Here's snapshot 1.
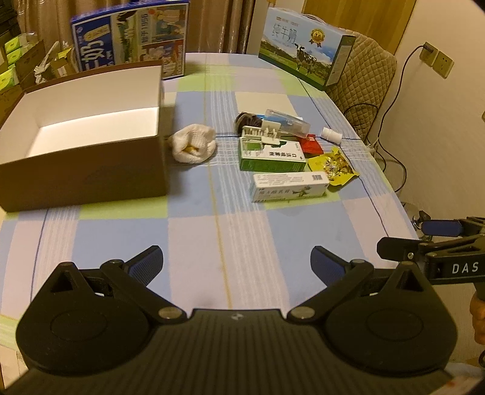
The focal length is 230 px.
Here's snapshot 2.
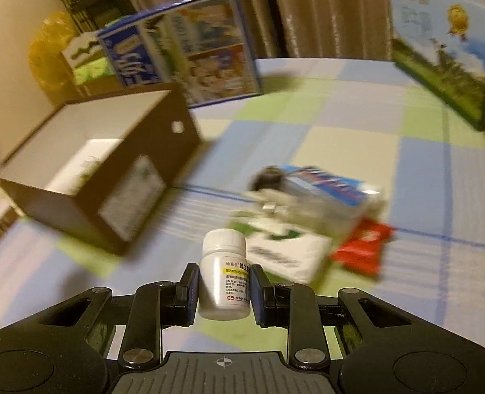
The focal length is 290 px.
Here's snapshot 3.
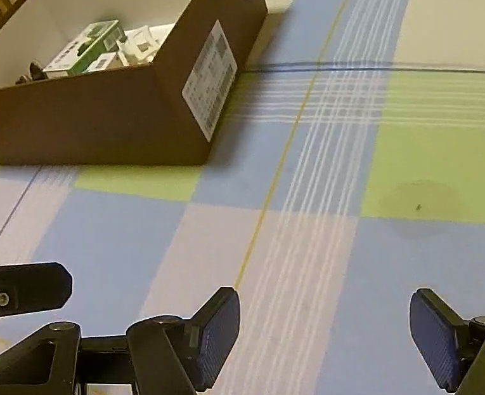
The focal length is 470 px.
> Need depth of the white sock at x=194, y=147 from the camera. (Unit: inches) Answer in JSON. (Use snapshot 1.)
{"value_in": 14.6}
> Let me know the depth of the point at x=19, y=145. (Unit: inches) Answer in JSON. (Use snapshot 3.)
{"value_in": 19.5}
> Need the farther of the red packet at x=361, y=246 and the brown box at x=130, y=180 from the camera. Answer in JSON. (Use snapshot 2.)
{"value": "brown box"}
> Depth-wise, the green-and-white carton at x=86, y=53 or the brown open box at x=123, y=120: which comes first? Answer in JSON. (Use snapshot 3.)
{"value": "brown open box"}
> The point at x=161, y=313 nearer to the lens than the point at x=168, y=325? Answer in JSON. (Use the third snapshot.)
{"value": false}
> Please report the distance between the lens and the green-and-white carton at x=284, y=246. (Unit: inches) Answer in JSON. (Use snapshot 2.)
{"value_in": 11.1}
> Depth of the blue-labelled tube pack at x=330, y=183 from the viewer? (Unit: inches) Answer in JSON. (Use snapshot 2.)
{"value_in": 11.3}
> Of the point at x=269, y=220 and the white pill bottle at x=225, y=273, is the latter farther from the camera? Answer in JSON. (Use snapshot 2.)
{"value": false}
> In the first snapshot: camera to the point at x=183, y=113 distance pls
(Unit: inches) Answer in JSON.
{"value_in": 18.2}
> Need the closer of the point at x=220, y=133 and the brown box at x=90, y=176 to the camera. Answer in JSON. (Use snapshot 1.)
{"value": "brown box at x=90, y=176"}
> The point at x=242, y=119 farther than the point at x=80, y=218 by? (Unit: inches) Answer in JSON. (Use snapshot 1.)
{"value_in": 5.0}
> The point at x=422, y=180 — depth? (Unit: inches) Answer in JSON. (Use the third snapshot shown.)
{"value_in": 13.6}
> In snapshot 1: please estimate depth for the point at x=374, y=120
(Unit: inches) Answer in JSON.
{"value_in": 37.0}
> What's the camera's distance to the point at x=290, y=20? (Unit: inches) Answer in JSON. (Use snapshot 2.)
{"value_in": 53.5}
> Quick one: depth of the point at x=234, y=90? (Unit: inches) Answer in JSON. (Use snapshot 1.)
{"value_in": 21.4}
